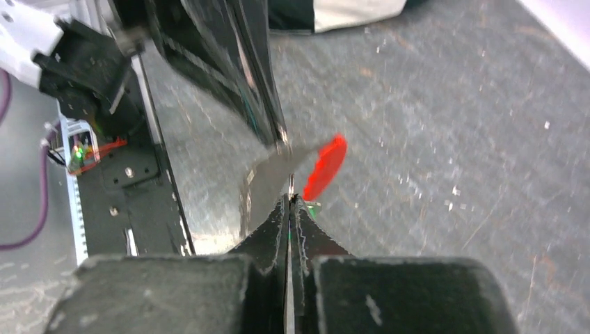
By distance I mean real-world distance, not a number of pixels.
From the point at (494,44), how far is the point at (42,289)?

roughly 760 millimeters

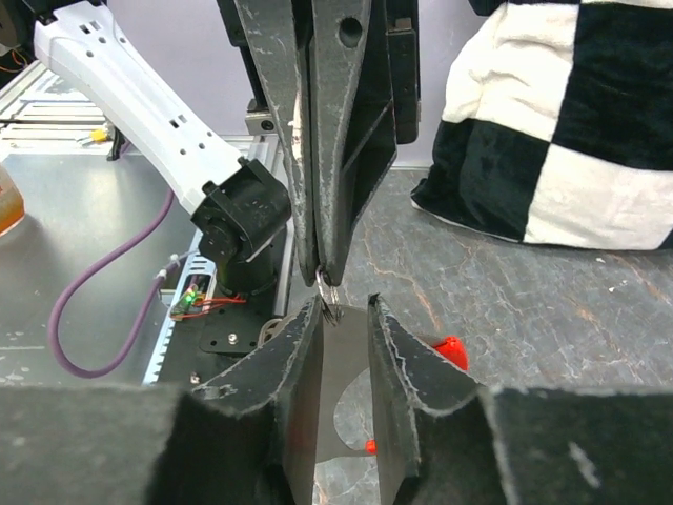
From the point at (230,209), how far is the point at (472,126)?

roughly 321 millimeters

